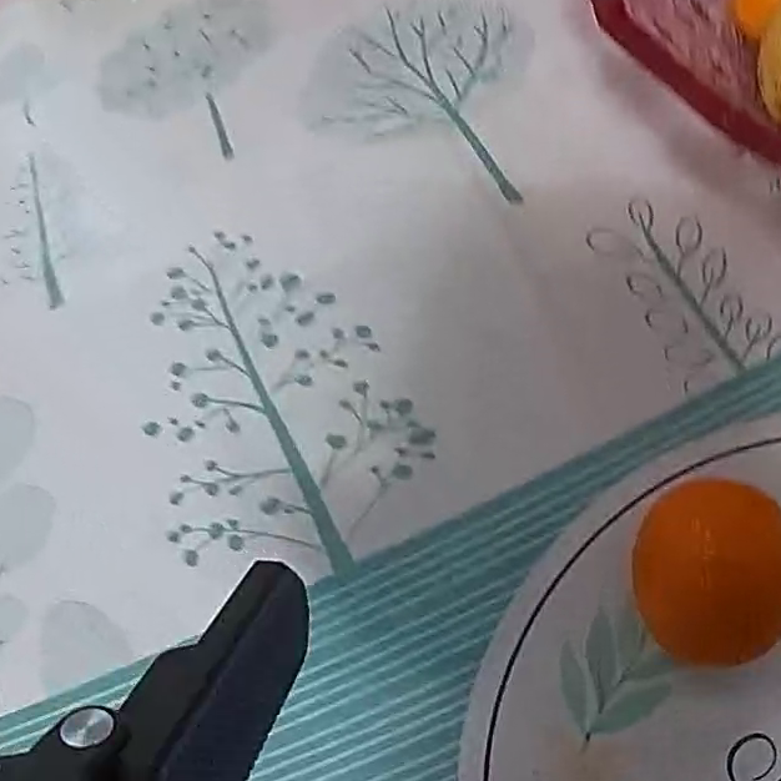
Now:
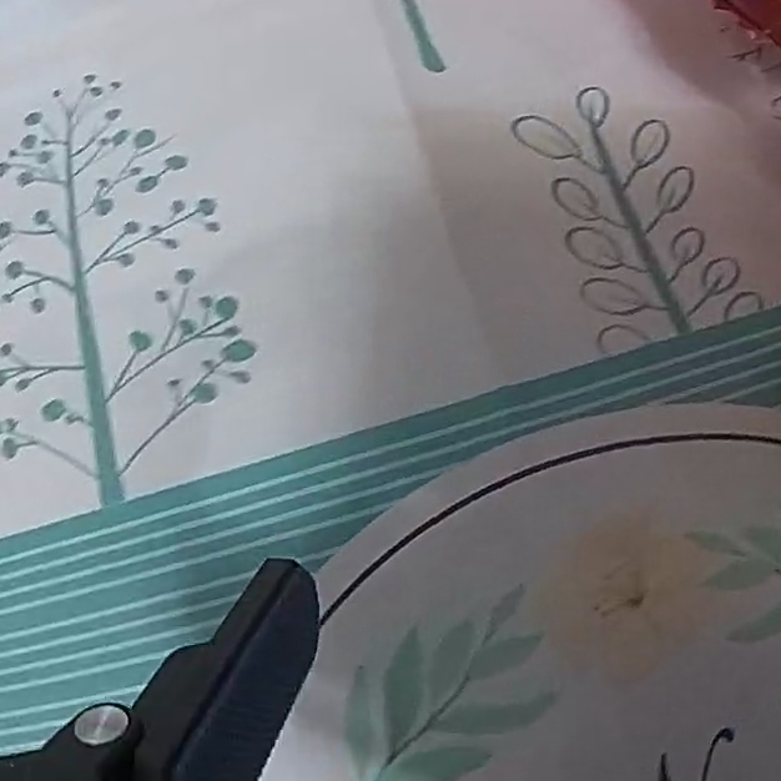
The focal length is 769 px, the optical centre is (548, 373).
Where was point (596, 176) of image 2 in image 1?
[656, 267]
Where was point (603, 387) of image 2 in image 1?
[694, 419]
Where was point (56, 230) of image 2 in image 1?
[231, 363]
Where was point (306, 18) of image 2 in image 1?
[397, 168]
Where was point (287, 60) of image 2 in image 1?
[394, 205]
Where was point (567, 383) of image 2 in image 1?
[669, 421]
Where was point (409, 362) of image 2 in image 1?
[555, 425]
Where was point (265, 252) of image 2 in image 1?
[422, 360]
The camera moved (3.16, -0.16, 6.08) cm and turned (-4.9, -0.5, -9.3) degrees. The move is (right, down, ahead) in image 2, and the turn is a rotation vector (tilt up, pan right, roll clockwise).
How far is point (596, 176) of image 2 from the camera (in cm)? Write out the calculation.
Match in image 1: (656, 267)
Lens distortion: small
With the camera's turn undone = (656, 267) rotated by (4.9, 0.5, 9.3) degrees = (686, 219)
Disparity in x = 686 - 596 = 90 px
Pixels from centre = 686 - 548 = 138 px
Depth = (focal length * move right - pixels from centre * move ahead) / disparity = (769 * 3.16 - 138 * 6.08) / 90 = (2430.04 - 839.04) / 90 = 1591 / 90 = 17.7 cm
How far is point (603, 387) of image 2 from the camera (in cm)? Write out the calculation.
Match in image 1: (694, 419)
Lens distortion: small
With the camera's turn undone = (694, 419) rotated by (4.9, 0.5, 9.3) degrees = (696, 377)
Disparity in x = 696 - 603 = 93 px
Pixels from centre = 696 - 548 = 148 px
Depth = (focal length * move right - pixels from centre * move ahead) / disparity = (769 * 3.16 - 148 * 6.08) / 93 = (2430.04 - 899.84) / 93 = 1530.2 / 93 = 16.5 cm
